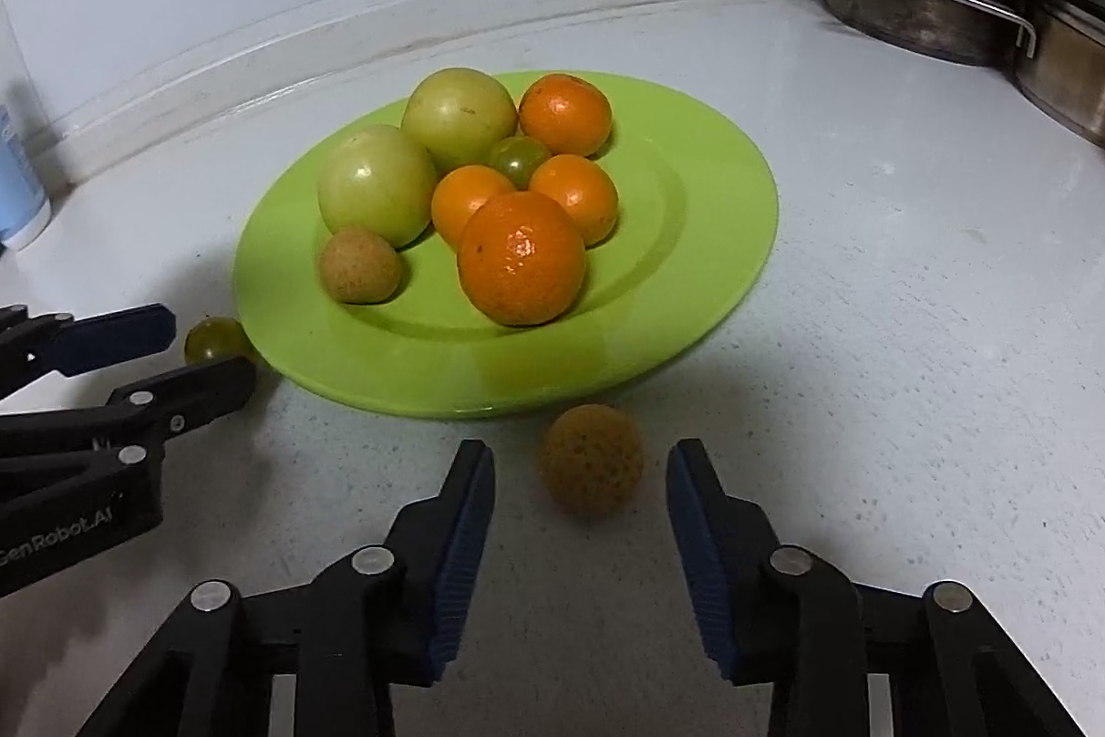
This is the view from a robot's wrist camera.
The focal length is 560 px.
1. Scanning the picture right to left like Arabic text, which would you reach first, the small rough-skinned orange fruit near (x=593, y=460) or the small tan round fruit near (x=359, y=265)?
the small rough-skinned orange fruit
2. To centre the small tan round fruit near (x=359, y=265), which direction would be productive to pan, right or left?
left
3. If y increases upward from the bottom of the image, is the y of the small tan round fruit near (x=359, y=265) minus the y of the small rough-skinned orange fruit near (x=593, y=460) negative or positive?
positive
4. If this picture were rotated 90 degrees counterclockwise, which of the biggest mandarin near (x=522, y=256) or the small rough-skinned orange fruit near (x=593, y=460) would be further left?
the biggest mandarin
